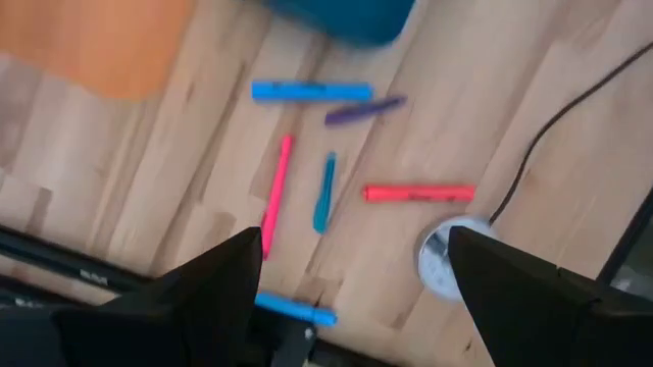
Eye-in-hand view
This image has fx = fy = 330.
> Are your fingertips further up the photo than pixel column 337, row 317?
yes
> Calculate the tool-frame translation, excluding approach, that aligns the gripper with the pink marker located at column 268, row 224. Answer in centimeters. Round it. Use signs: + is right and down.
(-8, +10)
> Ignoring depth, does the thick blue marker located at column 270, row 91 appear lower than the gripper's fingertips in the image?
no
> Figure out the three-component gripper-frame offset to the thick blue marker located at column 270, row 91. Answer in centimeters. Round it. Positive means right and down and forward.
(-7, -3, +24)
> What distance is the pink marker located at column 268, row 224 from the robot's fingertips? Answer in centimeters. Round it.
26
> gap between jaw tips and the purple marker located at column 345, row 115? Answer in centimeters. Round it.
25
